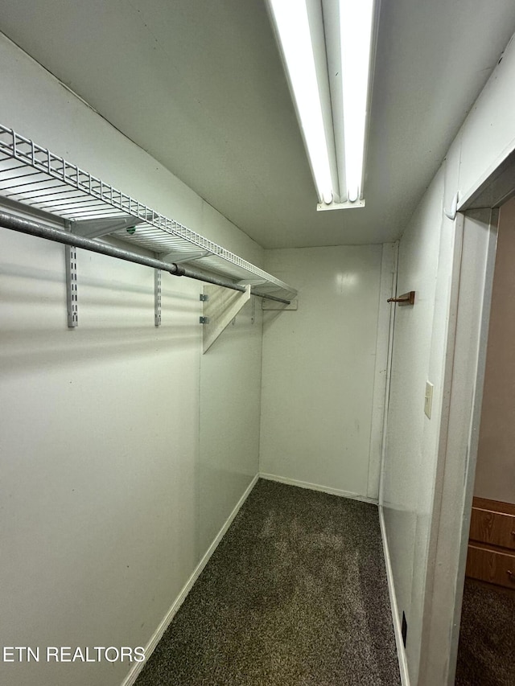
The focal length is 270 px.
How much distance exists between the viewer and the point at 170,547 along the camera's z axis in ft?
5.01

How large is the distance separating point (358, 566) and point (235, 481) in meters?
1.08

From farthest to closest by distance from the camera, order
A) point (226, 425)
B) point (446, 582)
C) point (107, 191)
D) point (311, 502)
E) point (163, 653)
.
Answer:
1. point (311, 502)
2. point (226, 425)
3. point (163, 653)
4. point (446, 582)
5. point (107, 191)

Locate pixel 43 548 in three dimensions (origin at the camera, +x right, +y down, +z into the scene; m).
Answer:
(-0.69, 0.67, 0.89)

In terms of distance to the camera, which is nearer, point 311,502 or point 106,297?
point 106,297

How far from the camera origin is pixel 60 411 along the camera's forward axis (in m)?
0.92

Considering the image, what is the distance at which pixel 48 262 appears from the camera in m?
0.87

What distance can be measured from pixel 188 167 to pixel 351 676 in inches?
102

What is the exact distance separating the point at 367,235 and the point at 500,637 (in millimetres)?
2643

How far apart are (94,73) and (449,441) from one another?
5.57ft

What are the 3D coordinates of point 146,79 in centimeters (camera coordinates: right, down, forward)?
(-34, -81, 84)

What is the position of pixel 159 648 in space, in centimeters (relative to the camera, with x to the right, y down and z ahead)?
(-50, 157, 141)

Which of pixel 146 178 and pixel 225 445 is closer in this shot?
pixel 146 178

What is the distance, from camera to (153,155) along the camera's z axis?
124cm

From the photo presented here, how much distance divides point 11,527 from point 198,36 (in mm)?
1459

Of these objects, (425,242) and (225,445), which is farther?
(225,445)

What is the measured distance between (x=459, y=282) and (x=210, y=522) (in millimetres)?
2097

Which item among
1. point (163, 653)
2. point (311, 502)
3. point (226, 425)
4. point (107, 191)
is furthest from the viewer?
point (311, 502)

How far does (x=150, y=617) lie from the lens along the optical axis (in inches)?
54.3

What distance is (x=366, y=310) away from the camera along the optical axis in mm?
2562

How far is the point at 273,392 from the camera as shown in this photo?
114 inches

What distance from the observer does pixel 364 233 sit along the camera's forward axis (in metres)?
2.22

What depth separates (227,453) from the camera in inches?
87.0
